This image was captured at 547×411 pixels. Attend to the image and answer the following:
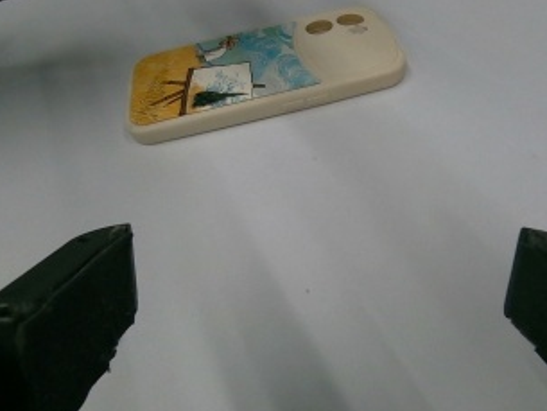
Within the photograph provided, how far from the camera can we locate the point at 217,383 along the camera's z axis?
5.76 inches

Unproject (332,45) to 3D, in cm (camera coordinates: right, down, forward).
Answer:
(3.7, -9.9, 24.2)

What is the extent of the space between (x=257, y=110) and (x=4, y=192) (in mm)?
156

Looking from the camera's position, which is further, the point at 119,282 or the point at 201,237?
the point at 201,237

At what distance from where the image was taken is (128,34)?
1.045 ft

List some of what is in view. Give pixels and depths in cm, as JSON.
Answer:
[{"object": "cream phone case", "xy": [264, 74], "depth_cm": 23.4}]

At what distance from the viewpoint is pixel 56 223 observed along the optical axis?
0.686 ft

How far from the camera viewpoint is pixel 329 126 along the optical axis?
21.6cm

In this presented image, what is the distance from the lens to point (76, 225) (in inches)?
8.11

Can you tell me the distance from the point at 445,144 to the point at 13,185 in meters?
0.245

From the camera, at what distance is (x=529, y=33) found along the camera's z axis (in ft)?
0.771

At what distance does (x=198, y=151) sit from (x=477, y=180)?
0.479 ft

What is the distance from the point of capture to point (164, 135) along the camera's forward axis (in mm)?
226

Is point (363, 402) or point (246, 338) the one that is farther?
point (246, 338)

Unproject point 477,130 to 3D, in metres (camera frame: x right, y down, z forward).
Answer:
(0.105, -0.039, 0.197)

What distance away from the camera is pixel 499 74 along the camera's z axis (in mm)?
218

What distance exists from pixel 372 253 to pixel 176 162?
12.0cm

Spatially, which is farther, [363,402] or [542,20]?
[542,20]
